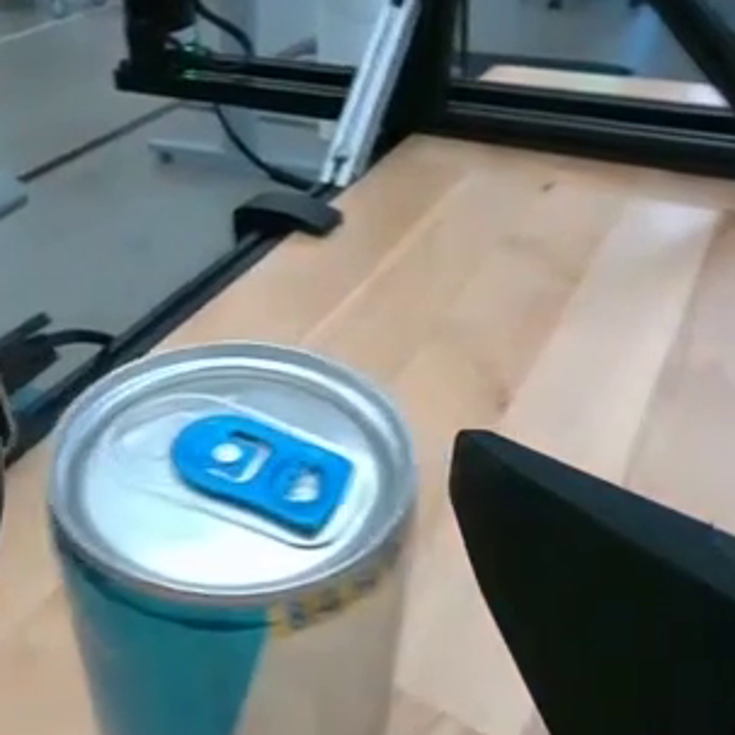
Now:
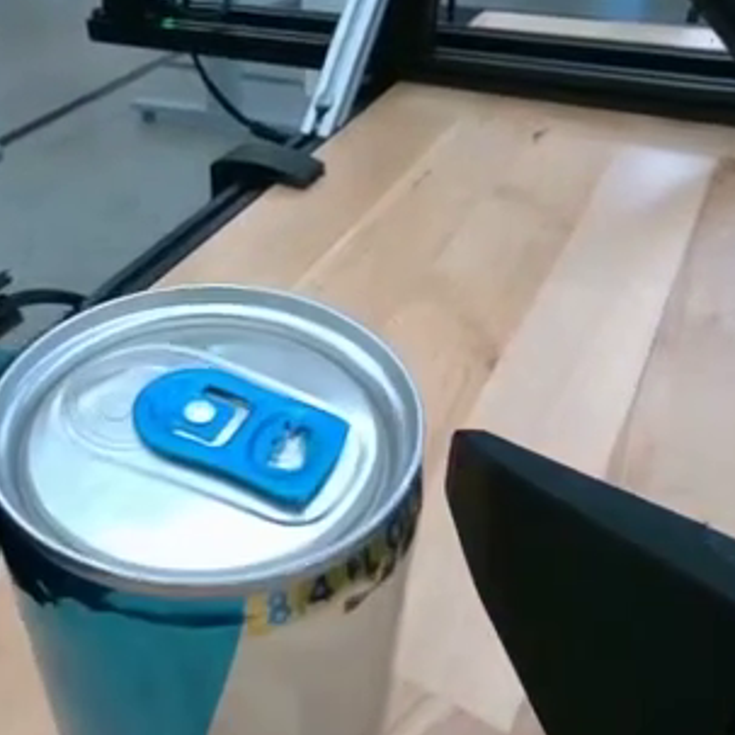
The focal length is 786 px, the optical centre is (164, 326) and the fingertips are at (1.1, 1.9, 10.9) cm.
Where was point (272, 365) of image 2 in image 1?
[289, 412]
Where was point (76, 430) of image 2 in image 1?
[123, 467]
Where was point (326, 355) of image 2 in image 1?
[336, 404]
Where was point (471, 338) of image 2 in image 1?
[483, 381]
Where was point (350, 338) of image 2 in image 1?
[356, 390]
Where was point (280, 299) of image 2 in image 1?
[296, 355]
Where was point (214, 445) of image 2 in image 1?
[240, 480]
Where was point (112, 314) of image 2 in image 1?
[150, 366]
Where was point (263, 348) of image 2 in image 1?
[281, 396]
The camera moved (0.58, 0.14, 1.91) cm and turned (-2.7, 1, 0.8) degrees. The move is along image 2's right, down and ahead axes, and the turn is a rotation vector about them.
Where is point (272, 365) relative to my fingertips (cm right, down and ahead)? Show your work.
Match in image 1: (289, 412)
Lens distortion: small
Corrected for the turn = (289, 412) rotated by (2.7, -1, -0.8) degrees = (275, 373)
Shift in y = 373 - 365 = 8 px, too small to triangulate
Depth by eye ≈ 10.2 cm
Right of the camera = (x - centre x) · depth / focal length = (272 - 164) · 10.2 / 786 = 1.4 cm
Down from the camera = (y - centre y) · depth / focal length = (365 - 326) · 10.2 / 786 = 0.5 cm
From the fingertips = (right, down, depth) - fingertips = (1.4, 0.5, 10.2) - (1.1, 1.9, 10.9) = (0.3, -1.4, -0.7) cm
Between the fingers? maybe
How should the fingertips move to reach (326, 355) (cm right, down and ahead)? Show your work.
Match in image 1: (336, 404)
Lens distortion: too large to triangulate
Depth by eye ≈ 10.2 cm
Right of the camera = (x - centre x) · depth / focal length = (326 - 164) · 10.2 / 786 = 2.1 cm
Down from the camera = (y - centre y) · depth / focal length = (355 - 326) · 10.2 / 786 = 0.4 cm
From the fingertips = (right, down, depth) - fingertips = (2.1, 0.4, 10.2) - (1.1, 1.9, 10.9) = (1.0, -1.5, -0.7) cm
Between the fingers? maybe
